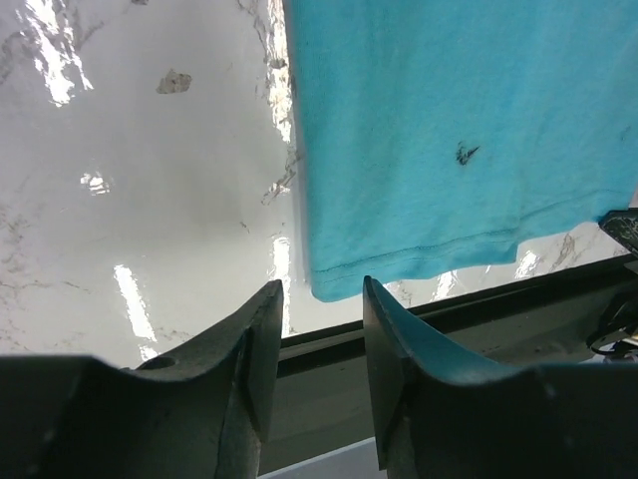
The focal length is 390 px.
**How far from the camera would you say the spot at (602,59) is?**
17.6 cm

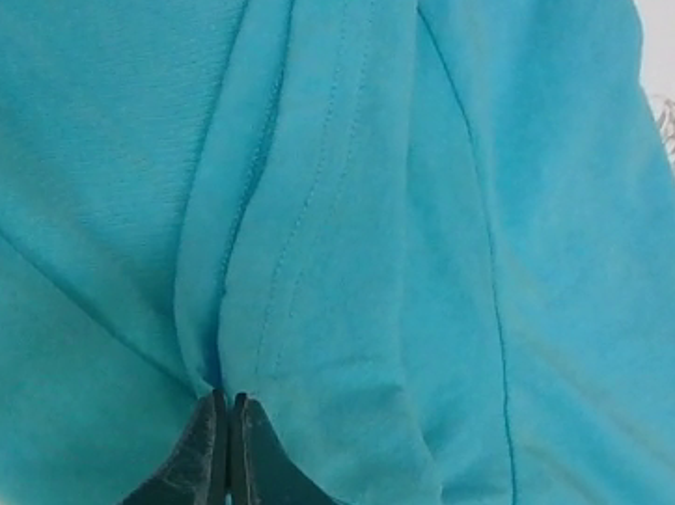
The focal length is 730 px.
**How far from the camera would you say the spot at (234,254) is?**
16.2 cm

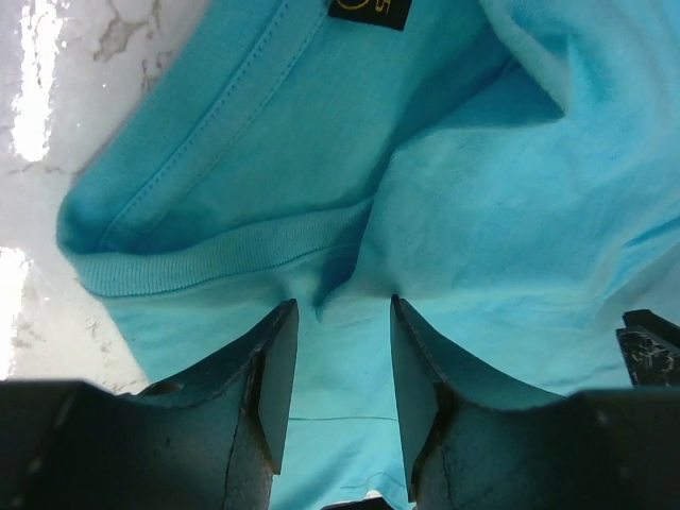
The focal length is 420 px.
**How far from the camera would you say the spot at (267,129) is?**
10.9 cm

